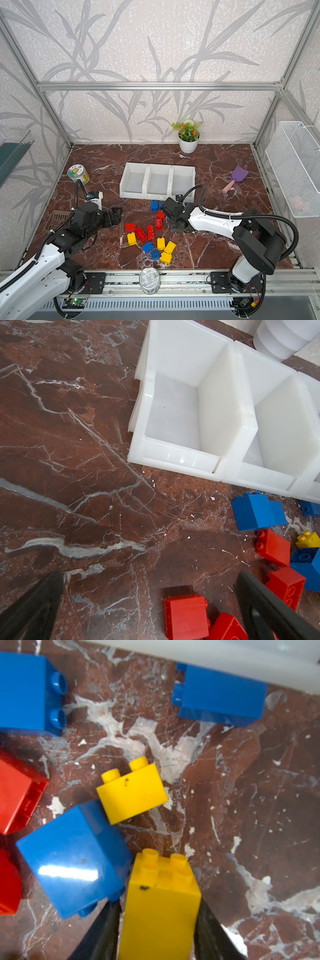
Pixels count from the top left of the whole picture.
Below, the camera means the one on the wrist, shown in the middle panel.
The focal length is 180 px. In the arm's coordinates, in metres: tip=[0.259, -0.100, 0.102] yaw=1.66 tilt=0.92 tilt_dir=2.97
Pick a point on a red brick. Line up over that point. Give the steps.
Red brick: pixel (187, 616)
Where the gripper would land: (114, 574)
Offset right in the image ≈ 0.069 m
Offset up in the image ≈ -0.035 m
Image right, in the arm's axes = (cos(yaw), sin(yaw)) = (cos(1.66), sin(1.66)) = (-0.089, 0.996)
Image up, in the arm's axes = (-sin(yaw), cos(yaw)) = (-0.996, -0.089)
Move = offset right · image right + offset up · image up = 0.069 · (-0.089, 0.996) + (-0.035) · (-0.996, -0.089) = (0.029, 0.072) m
New position = tip + move = (0.259, -0.100) + (0.029, 0.072) = (0.288, -0.028) m
Length of the move = √(0.029² + 0.072²) = 0.078 m
Already lined up (within 0.02 m)? 0.078 ≥ 0.02, so no
